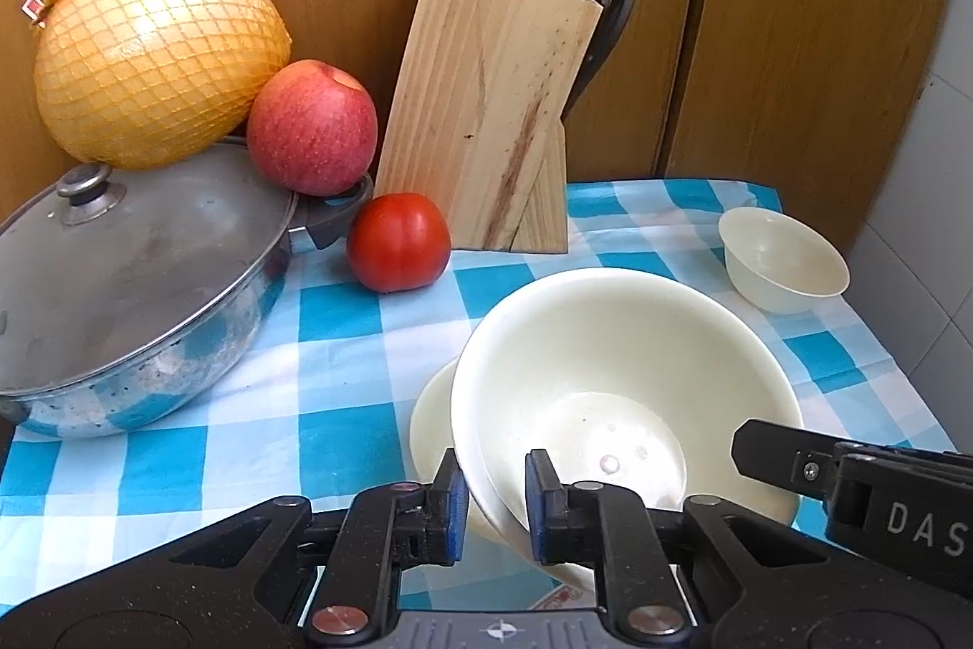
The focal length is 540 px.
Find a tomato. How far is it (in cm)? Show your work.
Pixel: (398, 242)
Endpoints: (346, 249), (450, 235)
Size in pixels = sqrt((450 - 346)**2 + (249 - 235)**2) = 105 px
Physical size ~ 7.0 cm
Depth = focal length * physical size / size in pixels = 540 * 7.0 / 105 = 36.0 cm
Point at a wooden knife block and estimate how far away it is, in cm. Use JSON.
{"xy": [496, 112], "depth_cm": 33.0}
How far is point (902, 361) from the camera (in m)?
0.593
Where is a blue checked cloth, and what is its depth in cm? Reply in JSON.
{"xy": [330, 371], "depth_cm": 31.2}
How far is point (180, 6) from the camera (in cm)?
20.5
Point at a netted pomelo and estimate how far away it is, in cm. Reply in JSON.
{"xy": [159, 55], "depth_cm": 20.7}
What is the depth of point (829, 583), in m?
0.060
